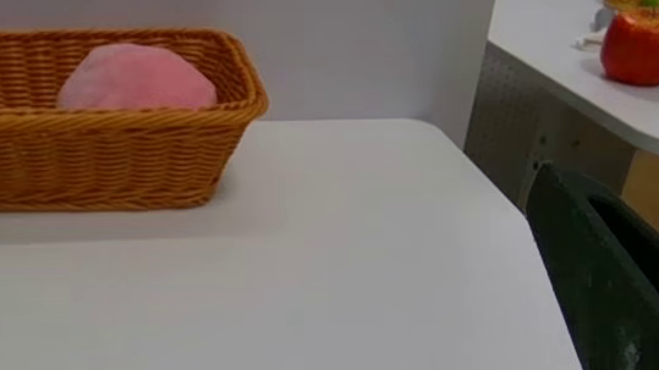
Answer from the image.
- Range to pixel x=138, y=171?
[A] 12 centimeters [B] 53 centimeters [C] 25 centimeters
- B
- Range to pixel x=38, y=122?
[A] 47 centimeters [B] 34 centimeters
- A
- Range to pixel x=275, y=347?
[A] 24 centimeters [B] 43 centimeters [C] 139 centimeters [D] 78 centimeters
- B
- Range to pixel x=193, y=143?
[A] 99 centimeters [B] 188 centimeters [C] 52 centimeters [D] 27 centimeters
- C
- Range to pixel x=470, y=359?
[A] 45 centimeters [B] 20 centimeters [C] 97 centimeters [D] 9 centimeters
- A
